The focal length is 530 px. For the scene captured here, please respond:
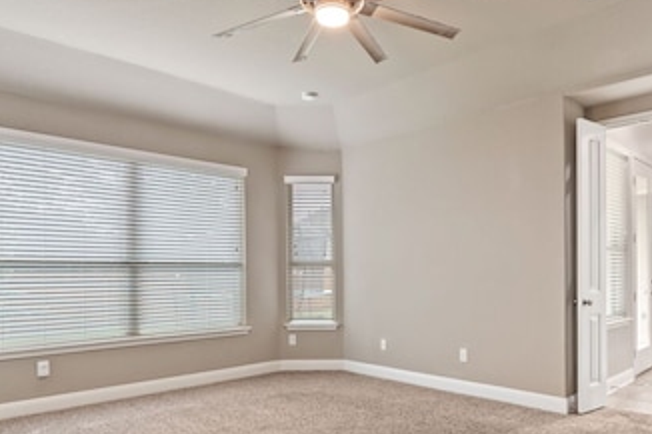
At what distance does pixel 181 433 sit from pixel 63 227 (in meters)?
2.25

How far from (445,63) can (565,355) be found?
2644 mm

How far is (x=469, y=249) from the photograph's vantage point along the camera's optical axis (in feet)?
16.2

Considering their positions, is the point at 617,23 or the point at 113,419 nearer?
the point at 617,23

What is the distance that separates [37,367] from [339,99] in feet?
12.2

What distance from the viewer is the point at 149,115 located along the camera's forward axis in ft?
18.1

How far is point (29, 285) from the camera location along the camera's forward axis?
481 centimetres

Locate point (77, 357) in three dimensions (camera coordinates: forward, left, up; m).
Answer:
(4.96, 2.22, -1.30)

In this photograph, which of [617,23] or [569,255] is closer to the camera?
[617,23]

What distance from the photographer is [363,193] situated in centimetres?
610

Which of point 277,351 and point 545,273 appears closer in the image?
point 545,273

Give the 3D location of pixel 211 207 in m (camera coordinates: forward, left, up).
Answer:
(6.04, 1.23, 0.08)

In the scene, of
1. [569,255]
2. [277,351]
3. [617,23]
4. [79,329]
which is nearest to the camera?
[617,23]

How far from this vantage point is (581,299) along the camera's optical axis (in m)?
4.19

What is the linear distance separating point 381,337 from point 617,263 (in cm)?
264

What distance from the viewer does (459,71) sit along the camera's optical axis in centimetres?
454

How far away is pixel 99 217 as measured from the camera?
5.28m

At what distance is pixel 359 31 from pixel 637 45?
6.82 feet

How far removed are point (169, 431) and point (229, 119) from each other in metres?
3.20

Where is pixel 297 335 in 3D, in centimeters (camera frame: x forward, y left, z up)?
(637, 32, -145)

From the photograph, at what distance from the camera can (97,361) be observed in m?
5.08

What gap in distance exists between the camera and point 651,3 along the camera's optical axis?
10.7 feet

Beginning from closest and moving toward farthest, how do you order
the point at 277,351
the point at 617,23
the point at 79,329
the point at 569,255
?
1. the point at 617,23
2. the point at 569,255
3. the point at 79,329
4. the point at 277,351
